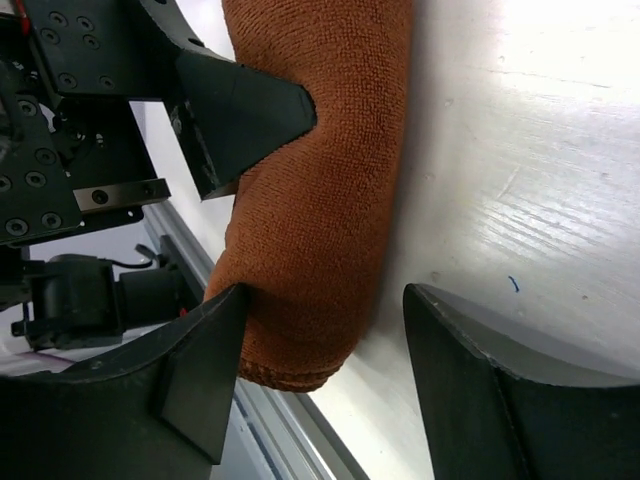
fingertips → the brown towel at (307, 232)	2.9 centimetres.
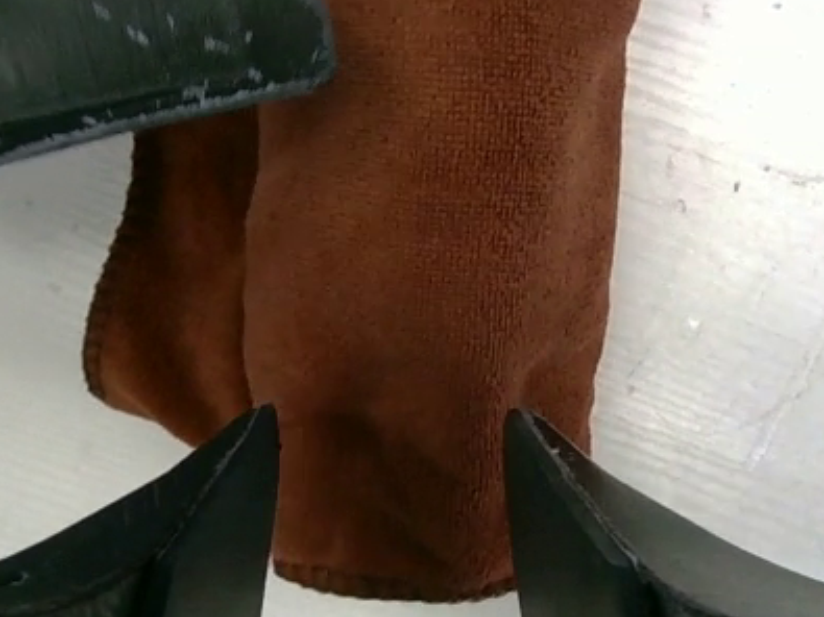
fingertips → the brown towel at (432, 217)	3.9 centimetres.
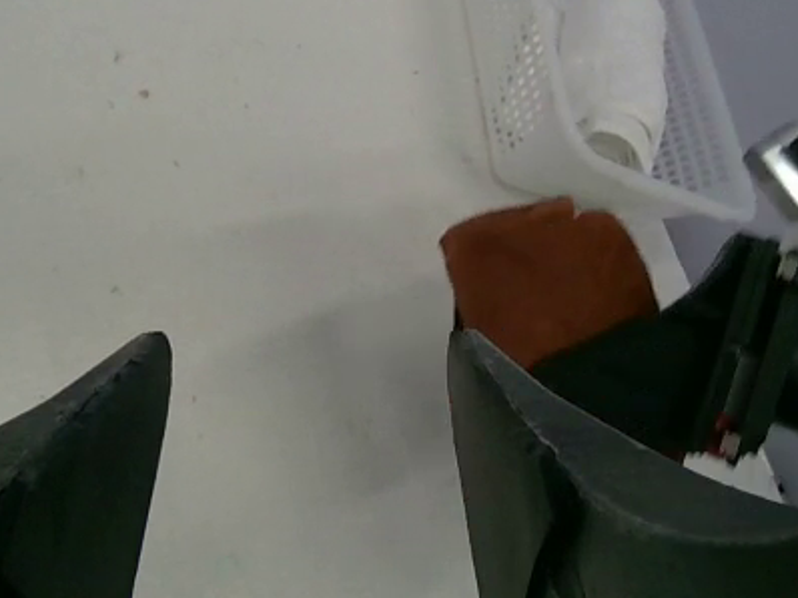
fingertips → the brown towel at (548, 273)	24.0 centimetres.
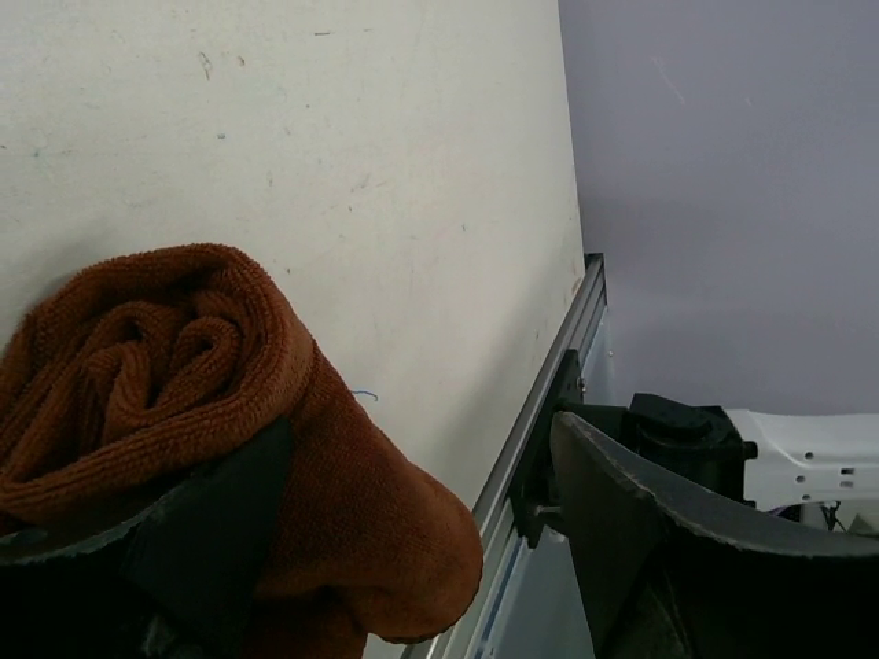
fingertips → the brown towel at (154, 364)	6.7 centimetres.
